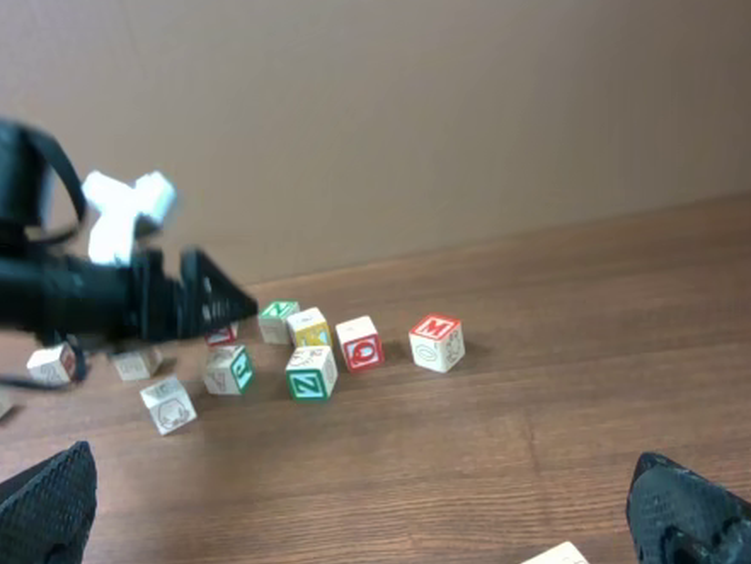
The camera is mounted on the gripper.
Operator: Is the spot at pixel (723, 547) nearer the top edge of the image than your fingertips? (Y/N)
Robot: N
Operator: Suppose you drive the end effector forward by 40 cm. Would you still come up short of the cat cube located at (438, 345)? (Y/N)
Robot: N
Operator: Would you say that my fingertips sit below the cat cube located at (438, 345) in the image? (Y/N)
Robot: Y
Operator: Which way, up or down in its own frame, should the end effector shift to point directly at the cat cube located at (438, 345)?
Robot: down
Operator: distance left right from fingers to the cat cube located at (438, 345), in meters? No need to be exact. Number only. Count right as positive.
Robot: 0.06
